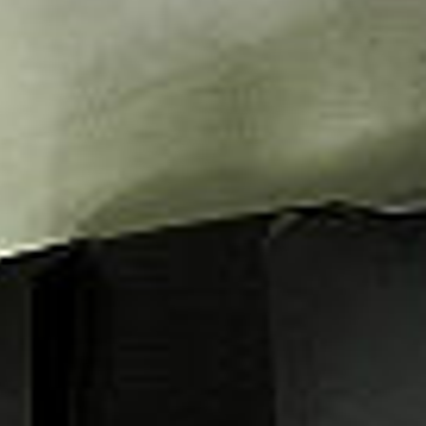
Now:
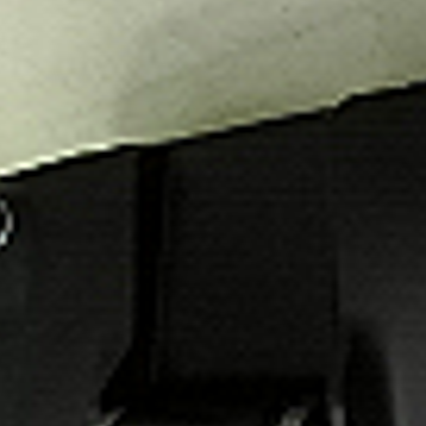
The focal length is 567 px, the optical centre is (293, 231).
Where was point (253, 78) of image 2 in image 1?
[205, 131]
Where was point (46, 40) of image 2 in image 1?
out of view
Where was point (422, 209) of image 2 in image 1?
[390, 392]
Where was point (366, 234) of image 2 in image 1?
[316, 421]
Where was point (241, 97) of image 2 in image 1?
[191, 153]
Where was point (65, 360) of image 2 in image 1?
out of view
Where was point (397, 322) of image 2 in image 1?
out of view
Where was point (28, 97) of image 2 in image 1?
out of view
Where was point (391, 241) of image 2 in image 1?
out of view
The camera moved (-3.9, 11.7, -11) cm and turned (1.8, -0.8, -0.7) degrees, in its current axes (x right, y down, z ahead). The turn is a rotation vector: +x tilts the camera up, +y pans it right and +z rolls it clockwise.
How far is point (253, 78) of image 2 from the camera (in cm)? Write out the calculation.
In image 1: (205, 131)
Lens distortion: small
Without the rotation = (205, 131) rotated by (-1.8, 0.8, 0.7) degrees = (215, 148)
Disparity in y = 148 - 78 = 70 px
Pixels from centre = 148 - 231 = -83 px
Depth = (focal length · move down - pixels from centre · move ahead) / disparity = (567 · 11.7 - (-83) · (-11)) / 70 = (6633.9 - 913) / 70 = 5720.9 / 70 = 81.7 cm
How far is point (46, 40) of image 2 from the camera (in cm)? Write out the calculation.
In image 1: out of view, so can't triangulate
Depth ≈ 93.7 cm
